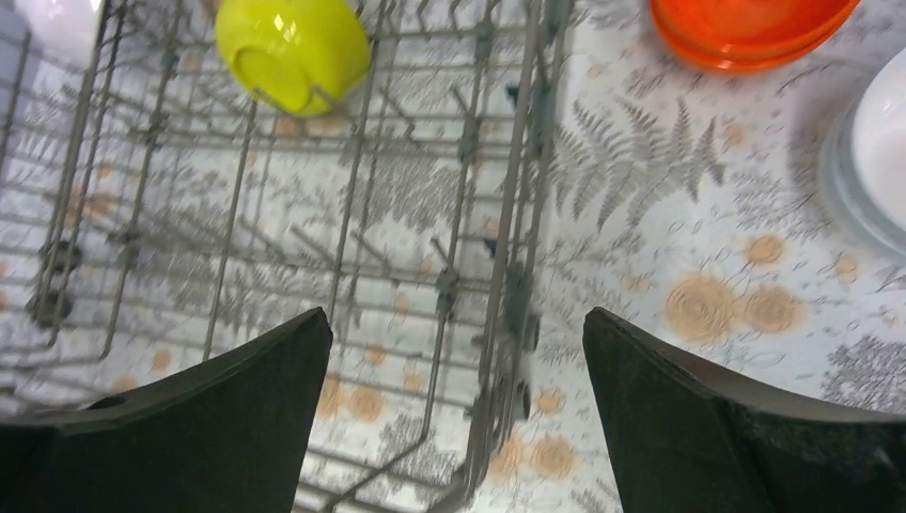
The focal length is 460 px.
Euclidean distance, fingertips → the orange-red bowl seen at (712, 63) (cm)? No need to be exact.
about 24 centimetres
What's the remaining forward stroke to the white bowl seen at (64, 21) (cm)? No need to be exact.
about 31 centimetres
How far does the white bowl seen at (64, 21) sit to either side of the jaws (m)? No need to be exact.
left by 0.32 metres
